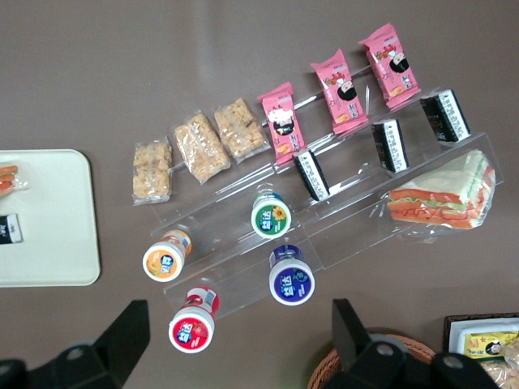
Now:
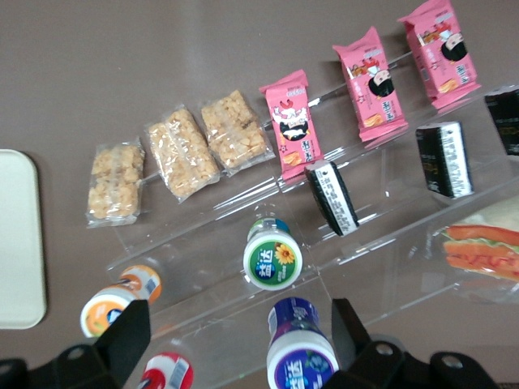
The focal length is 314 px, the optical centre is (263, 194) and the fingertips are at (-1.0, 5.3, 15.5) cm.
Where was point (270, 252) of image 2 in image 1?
[269, 212]
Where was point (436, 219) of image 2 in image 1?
[384, 187]
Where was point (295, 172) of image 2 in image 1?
[286, 158]
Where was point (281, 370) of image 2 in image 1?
[278, 282]
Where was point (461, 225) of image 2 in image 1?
[397, 190]
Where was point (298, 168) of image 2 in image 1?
[288, 156]
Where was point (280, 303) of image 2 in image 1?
[277, 248]
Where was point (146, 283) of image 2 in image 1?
[182, 241]
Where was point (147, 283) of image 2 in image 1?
[183, 241]
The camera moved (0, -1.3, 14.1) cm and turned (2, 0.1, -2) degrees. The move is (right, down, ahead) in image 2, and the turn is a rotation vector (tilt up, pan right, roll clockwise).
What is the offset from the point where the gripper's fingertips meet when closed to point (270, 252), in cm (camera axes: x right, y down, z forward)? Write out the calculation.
In image 1: (269, 212)
Lens distortion: small
Without the rotation = (269, 212) rotated by (-2, -0.1, 2) degrees = (268, 223)
Disparity in y = 223 − 252 = -29 px
Pixels from centre = 223 − 194 = 29 px
Depth = (focal length × move down − pixels from centre × move ahead) ÷ disparity = (314 × (-1.3) − 29 × 14.1) ÷ (-29) = (-408.2 − 408.9) ÷ (-29) = -817.1 ÷ (-29) = 28.2 cm
Right of the camera = (x − centre x) × depth ÷ focal length = (270 − 263) × 28.2 ÷ 314 = 0.6 cm
Down from the camera = (y − centre y) × depth ÷ focal length = (252 − 194) × 28.2 ÷ 314 = 5.2 cm
Offset = (right, down, depth) − fingertips = (0.6, 5.2, 28.2) − (-1.0, 5.3, 15.5) = (1.6, -0.1, 12.7) cm
Would closing now pinch that exact spot? no
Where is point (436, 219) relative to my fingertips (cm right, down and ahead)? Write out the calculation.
In image 1: (384, 187)
Lens distortion: small
Without the rotation = (384, 187) rotated by (-2, -0.1, 2) degrees = (383, 202)
Disparity in x = 383 − 436 = -53 px
Pixels from centre = 383 − 263 = 120 px
Depth = (focal length × move right − pixels from centre × move ahead) ÷ disparity = (314 × 0 − 120 × 14.1) ÷ (-53) = (0 − 1692) ÷ (-53) = -1692 ÷ (-53) = 31.9 cm
Right of the camera ≈ 17.8 cm
Down from the camera ≈ 2.5 cm
Offset = (right, down, depth) − fingertips = (17.8, 2.5, 31.9) − (-1.0, 5.3, 15.5) = (18.8, -2.8, 16.4) cm
Would closing now pinch that exact spot? no
